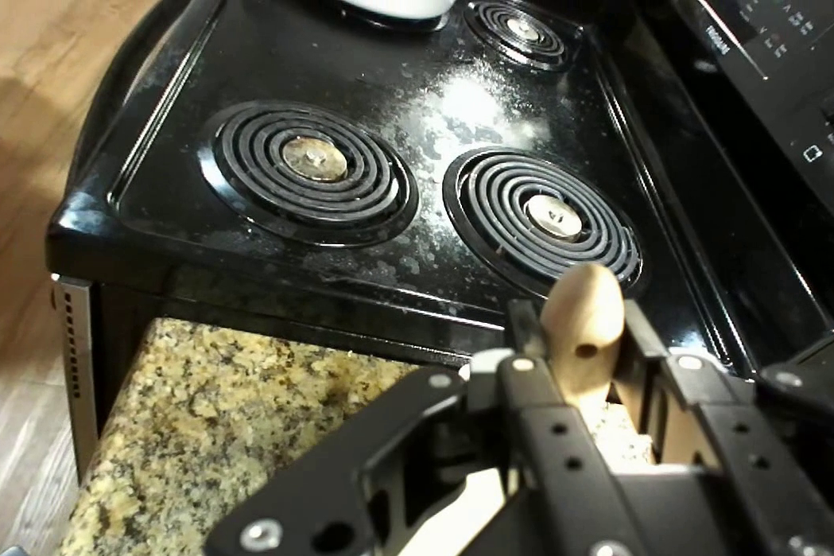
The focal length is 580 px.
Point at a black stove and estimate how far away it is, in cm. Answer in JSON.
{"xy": [353, 172], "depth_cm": 50.7}
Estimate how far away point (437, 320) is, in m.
0.437
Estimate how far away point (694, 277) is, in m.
0.619
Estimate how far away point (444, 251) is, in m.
0.497
